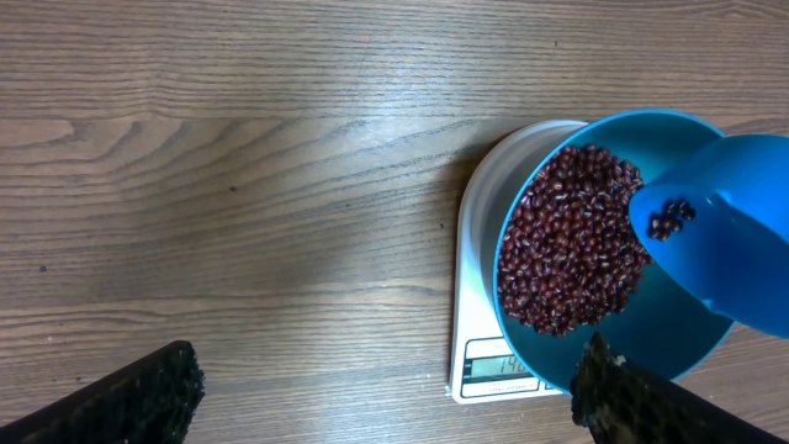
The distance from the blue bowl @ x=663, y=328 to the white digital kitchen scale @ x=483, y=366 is 0.128 m.
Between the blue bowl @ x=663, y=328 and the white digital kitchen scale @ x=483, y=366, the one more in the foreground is the blue bowl.
